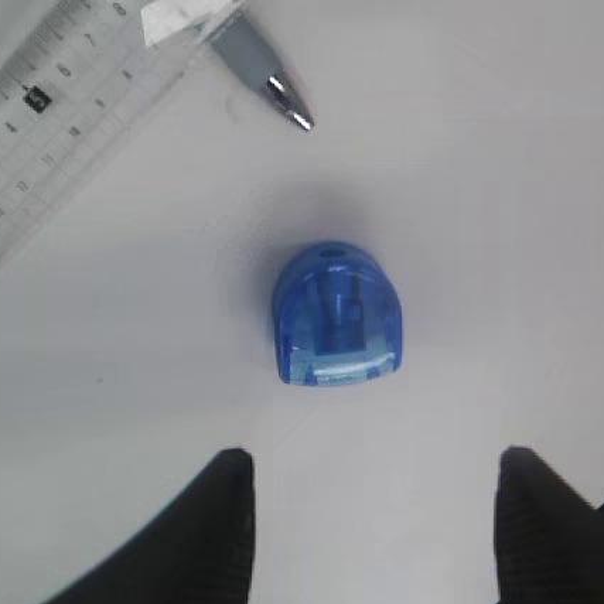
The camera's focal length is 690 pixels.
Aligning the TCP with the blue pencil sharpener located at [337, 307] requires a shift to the left.
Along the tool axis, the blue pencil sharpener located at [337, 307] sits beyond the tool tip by 3.0 in.
